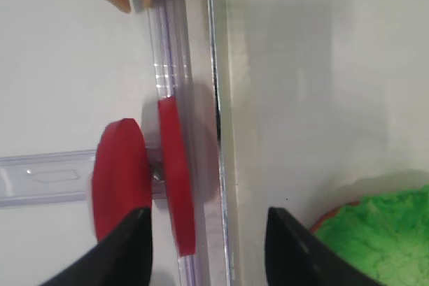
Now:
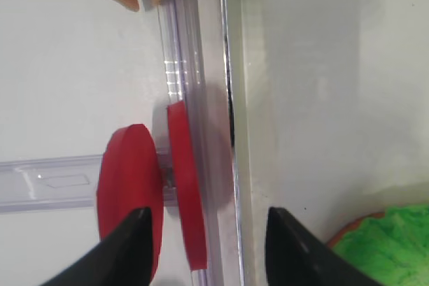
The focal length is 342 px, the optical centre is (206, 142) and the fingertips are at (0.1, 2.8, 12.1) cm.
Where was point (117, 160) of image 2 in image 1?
[109, 154]
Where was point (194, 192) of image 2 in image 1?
[184, 185]
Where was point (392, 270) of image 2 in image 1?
[367, 255]
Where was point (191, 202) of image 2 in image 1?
[180, 195]
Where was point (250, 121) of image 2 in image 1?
[235, 117]
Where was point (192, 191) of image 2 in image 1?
[182, 184]
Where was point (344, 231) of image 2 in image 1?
[323, 218]
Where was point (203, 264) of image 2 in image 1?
[191, 255]
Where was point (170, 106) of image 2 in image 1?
[160, 101]
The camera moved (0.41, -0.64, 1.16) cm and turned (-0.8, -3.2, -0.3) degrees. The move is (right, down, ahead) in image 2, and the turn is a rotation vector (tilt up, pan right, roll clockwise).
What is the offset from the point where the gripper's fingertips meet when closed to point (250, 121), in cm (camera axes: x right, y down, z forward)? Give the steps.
In image 1: (235, 117)
Lens distortion: small
Corrected for the turn = (235, 117) rotated by (0.8, 3.2, 0.3) degrees = (255, 112)
Parallax in y = 112 - 121 = -9 px, too small to triangulate
Estimated depth: about 20.7 cm
Right of the camera = (x - centre x) * depth / focal length = (250 - 206) * 20.7 / 342 = 2.7 cm
Down from the camera = (y - centre y) * depth / focal length = (121 - 142) * 20.7 / 342 = -1.3 cm
Offset = (right, down, depth) - fingertips = (2.7, -1.3, 20.7) - (0.1, 2.8, 12.1) = (2.6, -4.1, 8.6) cm
Is that point where the fingertips would close? no
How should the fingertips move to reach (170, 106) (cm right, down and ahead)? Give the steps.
In image 1: (160, 101)
Lens distortion: small
Corrected for the turn = (160, 101) rotated by (0.8, 3.2, 0.3) degrees = (179, 96)
Parallax in y = 96 - 106 = -10 px
Pixels from centre = 96 - 142 = -46 px
Depth = (focal length * move down - pixels from centre * move ahead) / parallax = (342 * (-0.64) - (-46) * 1.16) / (-10) = (-218.88 - (-53.36)) / (-10) = -165.52 / (-10) = 16.6 cm
Right of the camera = (x - centre x) * depth / focal length = (170 - 206) * 16.6 / 342 = -1.7 cm
Down from the camera = (y - centre y) * depth / focal length = (106 - 142) * 16.6 / 342 = -1.7 cm
Offset = (right, down, depth) - fingertips = (-1.7, -1.7, 16.6) - (0.1, 2.8, 12.1) = (-1.8, -4.5, 4.5) cm
Is that point where the fingertips would close? no
